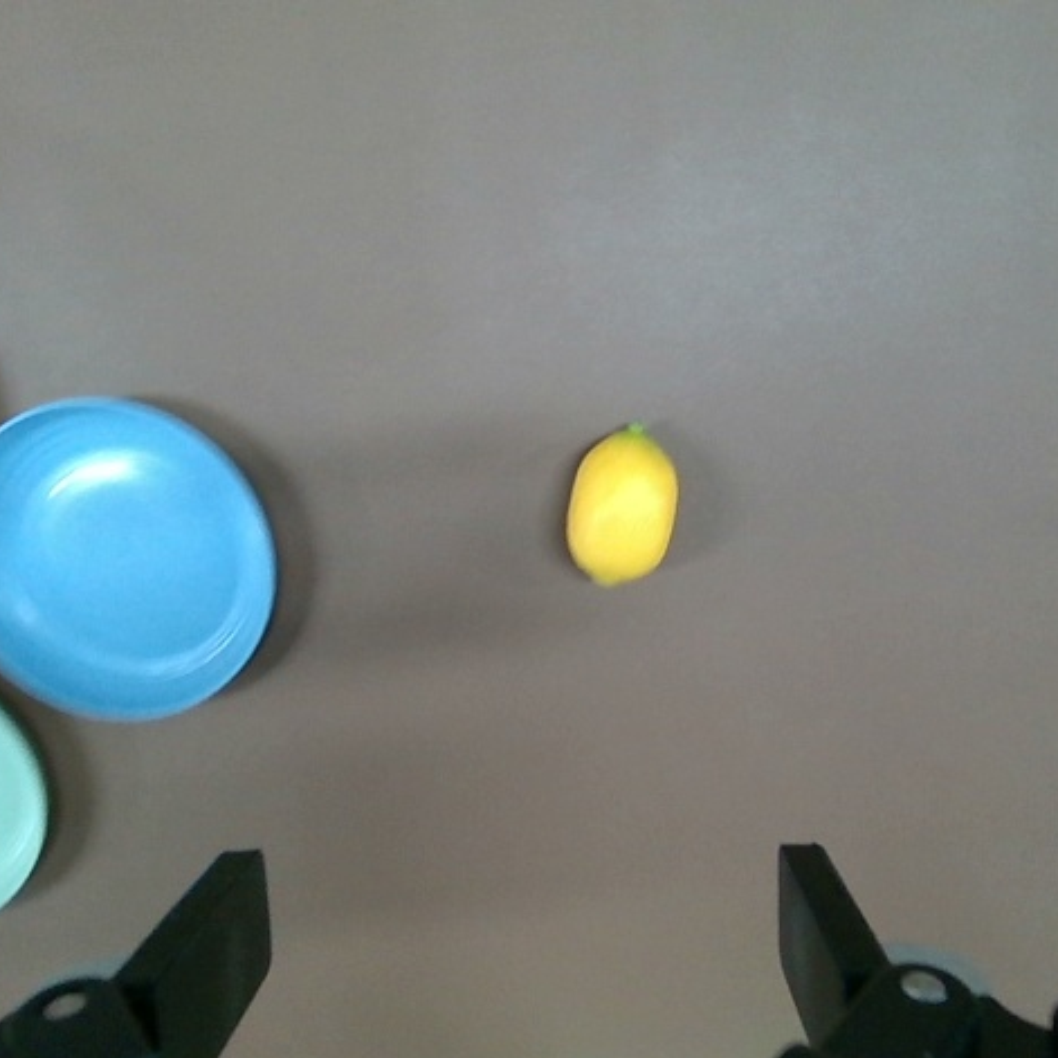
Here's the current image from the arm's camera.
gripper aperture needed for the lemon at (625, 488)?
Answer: 6.0 cm
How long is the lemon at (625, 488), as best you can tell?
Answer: 9.5 cm
